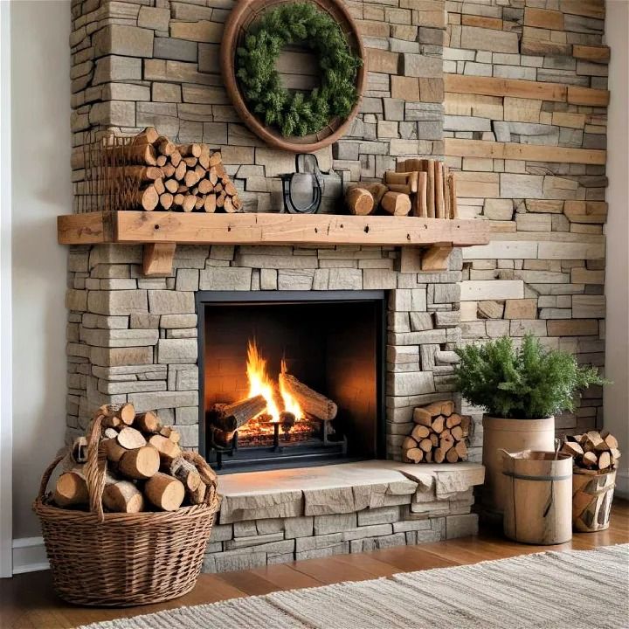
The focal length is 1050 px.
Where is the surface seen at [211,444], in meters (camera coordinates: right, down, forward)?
(-0.44, 0.56, 4.51)

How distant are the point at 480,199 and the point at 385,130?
2.60 feet

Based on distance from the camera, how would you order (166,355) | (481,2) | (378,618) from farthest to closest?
(481,2)
(166,355)
(378,618)

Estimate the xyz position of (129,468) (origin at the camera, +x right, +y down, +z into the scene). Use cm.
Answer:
(-64, 53, 360)

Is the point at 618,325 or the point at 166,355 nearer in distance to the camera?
the point at 166,355

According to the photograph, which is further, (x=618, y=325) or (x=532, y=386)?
(x=618, y=325)

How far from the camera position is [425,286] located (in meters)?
4.70

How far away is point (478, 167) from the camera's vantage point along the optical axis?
16.8 feet

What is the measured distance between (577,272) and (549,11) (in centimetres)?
133

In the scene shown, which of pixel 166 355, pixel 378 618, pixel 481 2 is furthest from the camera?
pixel 481 2

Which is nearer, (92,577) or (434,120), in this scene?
(92,577)

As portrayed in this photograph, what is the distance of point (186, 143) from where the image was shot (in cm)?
414

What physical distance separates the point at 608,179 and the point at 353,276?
5.81 feet

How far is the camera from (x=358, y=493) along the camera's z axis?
166 inches

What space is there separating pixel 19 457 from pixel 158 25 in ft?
5.80

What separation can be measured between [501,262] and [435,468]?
1227 mm

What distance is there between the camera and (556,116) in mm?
5340

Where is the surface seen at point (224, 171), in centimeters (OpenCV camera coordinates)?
(-35, -55, 405)

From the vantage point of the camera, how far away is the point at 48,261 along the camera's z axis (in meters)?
4.14

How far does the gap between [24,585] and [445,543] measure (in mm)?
1725

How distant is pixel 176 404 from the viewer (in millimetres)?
4105

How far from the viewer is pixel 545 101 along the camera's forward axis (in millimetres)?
5305

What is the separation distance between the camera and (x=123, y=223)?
148 inches
